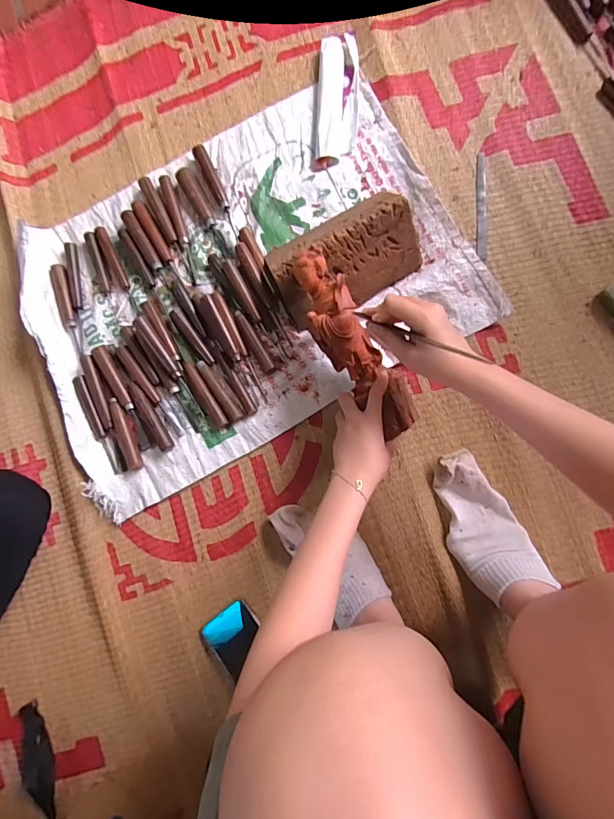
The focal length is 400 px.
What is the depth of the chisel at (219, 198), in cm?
62.8
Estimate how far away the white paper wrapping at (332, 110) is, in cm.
61.9
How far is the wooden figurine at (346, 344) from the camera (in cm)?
52.3
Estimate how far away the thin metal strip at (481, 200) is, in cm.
59.5
